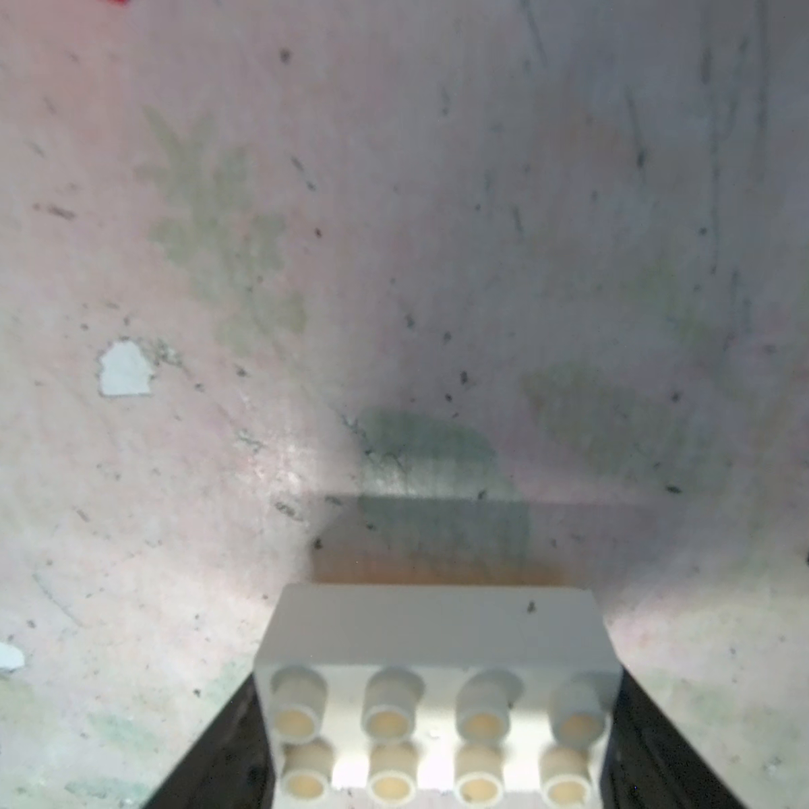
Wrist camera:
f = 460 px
How big is the sideways gap from the hand to the white oblong lego brick at (x=295, y=683), and which way? Tell me briefly.
Answer:
Roughly 2.3 cm to the left.
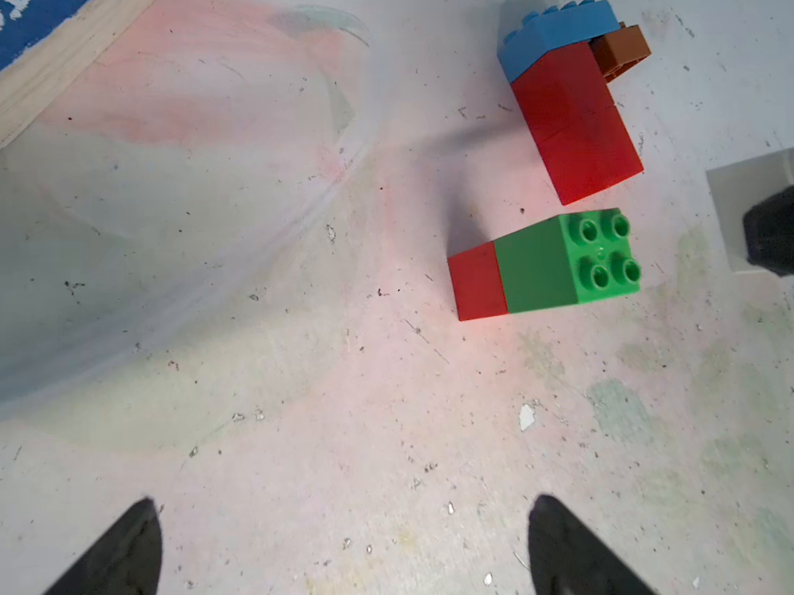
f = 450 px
How big is the sideways gap from the hand to the blue brick at (x=552, y=30), and which way? Tell me briefly.
Answer:
Roughly 11.6 cm to the right.
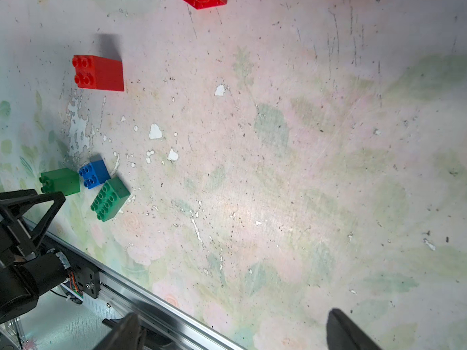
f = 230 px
How big is the sideways gap from the hand to the green brick at (x=113, y=196), and which way? Tell me briefly.
Answer:
Roughly 16.3 cm to the left.
